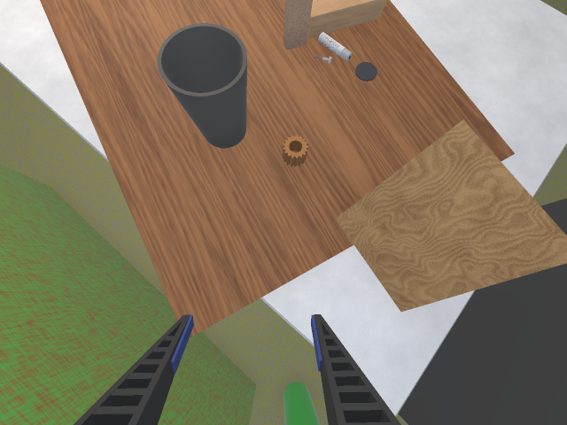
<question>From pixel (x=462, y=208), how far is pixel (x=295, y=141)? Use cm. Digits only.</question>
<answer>16</answer>
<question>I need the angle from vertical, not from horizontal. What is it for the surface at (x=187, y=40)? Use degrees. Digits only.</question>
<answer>6</answer>
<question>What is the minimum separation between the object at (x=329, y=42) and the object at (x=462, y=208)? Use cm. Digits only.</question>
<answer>16</answer>
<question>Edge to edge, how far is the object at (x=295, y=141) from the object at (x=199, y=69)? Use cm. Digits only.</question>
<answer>4</answer>
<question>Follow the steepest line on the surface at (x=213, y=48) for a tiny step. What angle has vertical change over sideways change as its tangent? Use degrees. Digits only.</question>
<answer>84</answer>
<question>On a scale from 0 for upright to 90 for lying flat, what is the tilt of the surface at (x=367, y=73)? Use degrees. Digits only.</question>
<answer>90</answer>
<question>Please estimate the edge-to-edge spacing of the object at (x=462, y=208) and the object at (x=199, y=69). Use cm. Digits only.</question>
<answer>13</answer>
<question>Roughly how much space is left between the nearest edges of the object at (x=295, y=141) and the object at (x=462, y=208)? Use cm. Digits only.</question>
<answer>7</answer>
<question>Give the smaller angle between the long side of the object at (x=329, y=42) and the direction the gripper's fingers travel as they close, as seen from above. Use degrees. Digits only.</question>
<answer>42</answer>
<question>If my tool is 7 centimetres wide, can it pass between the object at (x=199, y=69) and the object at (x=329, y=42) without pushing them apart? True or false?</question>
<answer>true</answer>
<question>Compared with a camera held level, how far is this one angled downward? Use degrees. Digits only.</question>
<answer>75</answer>
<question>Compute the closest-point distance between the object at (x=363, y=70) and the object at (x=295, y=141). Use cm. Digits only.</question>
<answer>11</answer>
